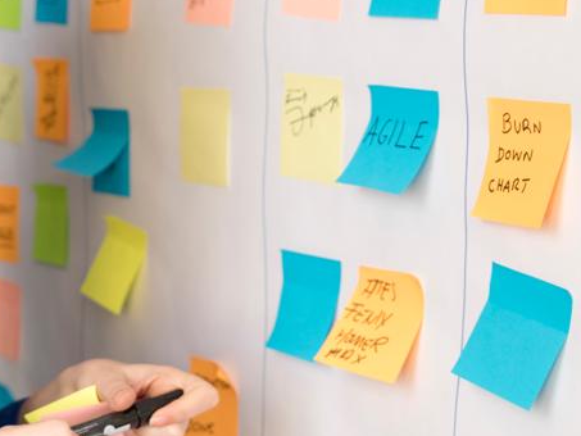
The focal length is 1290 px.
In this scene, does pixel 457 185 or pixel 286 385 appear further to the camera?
pixel 286 385

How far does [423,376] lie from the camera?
3.16ft

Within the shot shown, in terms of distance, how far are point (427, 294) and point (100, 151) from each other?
48 centimetres

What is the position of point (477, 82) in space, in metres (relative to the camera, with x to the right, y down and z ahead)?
(0.13, -0.09, 0.89)

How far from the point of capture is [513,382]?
878mm

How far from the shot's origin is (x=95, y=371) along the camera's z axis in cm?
117

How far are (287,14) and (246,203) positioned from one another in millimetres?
174

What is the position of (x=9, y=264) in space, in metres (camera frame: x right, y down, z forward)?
(-0.33, 0.06, 1.52)

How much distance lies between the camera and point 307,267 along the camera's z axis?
1071mm

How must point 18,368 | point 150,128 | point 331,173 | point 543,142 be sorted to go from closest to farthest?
point 543,142, point 331,173, point 150,128, point 18,368

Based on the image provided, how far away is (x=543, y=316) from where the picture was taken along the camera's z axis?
0.86 meters

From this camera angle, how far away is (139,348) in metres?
1.29

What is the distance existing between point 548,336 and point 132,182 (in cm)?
55

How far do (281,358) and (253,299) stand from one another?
6cm

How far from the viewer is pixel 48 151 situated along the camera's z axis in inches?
55.9

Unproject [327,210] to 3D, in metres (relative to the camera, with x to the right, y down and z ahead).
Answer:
(0.03, -0.01, 1.04)

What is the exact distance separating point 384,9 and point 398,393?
289mm

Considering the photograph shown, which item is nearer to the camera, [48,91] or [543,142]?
[543,142]

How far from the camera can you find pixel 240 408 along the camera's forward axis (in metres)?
1.16

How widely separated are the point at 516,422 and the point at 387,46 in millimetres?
288

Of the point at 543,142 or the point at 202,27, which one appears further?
the point at 202,27

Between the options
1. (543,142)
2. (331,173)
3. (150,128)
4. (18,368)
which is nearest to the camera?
(543,142)

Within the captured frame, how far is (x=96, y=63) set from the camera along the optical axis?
4.33 ft
